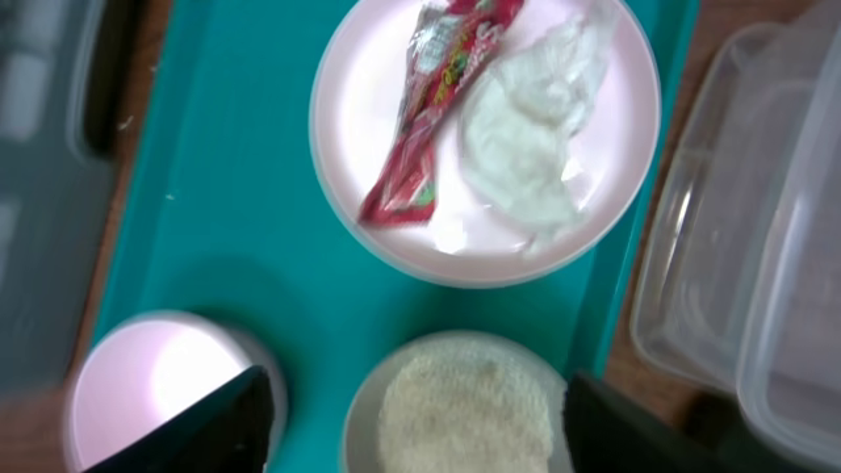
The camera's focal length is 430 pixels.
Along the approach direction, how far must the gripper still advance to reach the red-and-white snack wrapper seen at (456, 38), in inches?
6.4 in

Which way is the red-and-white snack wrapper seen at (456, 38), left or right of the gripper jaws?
Right

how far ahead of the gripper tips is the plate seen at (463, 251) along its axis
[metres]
0.146 m

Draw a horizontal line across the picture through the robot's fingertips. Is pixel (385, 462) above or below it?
Below

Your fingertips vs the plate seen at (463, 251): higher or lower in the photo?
Lower

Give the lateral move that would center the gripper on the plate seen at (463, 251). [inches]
1.0 in right

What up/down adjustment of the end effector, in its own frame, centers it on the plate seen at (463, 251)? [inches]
1.5 in down

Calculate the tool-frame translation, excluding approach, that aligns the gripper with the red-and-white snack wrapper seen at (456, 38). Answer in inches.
0.7 in right, then 2.8 in up

